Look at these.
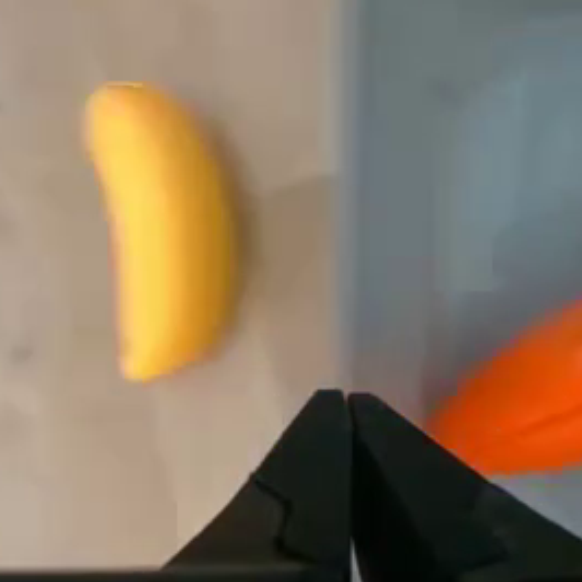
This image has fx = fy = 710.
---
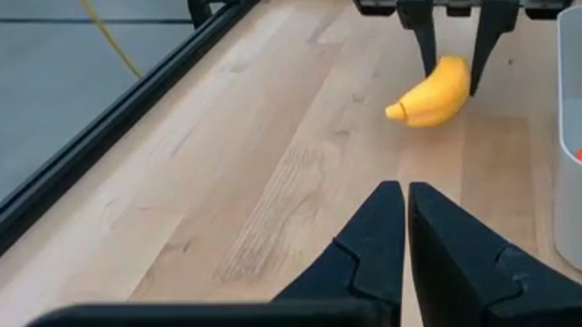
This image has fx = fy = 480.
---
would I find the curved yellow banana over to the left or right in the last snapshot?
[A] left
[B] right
B
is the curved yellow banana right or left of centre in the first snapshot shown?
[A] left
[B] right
A
